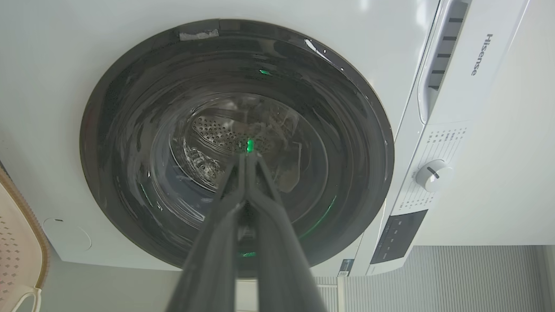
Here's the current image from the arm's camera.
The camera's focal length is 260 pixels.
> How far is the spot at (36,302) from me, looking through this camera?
about 37.5cm
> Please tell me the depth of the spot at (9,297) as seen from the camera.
about 36.9cm
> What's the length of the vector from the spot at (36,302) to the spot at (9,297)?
about 4.8cm
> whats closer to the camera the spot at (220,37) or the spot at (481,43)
the spot at (220,37)
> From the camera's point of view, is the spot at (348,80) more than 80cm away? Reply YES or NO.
NO
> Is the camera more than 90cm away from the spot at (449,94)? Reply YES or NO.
NO
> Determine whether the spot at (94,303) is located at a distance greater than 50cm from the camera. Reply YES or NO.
YES
